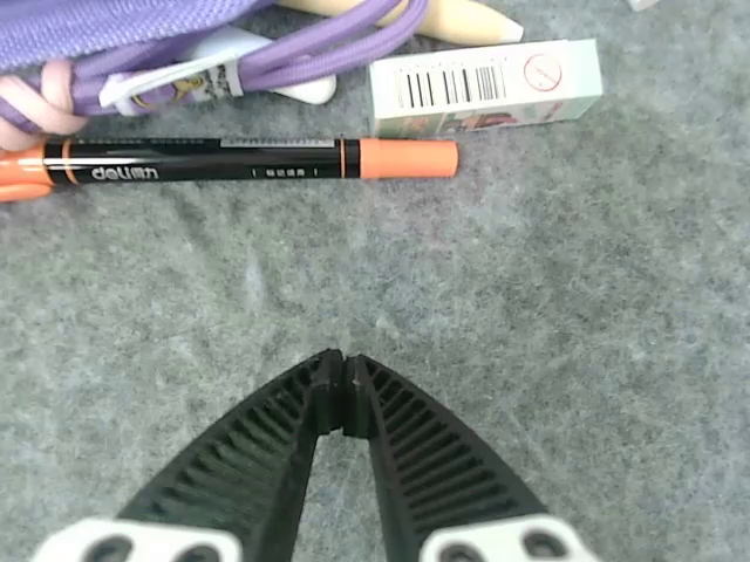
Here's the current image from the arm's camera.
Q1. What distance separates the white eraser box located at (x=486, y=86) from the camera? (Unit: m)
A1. 0.136

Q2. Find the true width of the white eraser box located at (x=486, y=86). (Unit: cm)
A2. 2.0

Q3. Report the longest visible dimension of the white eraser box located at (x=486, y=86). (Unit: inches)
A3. 2.4

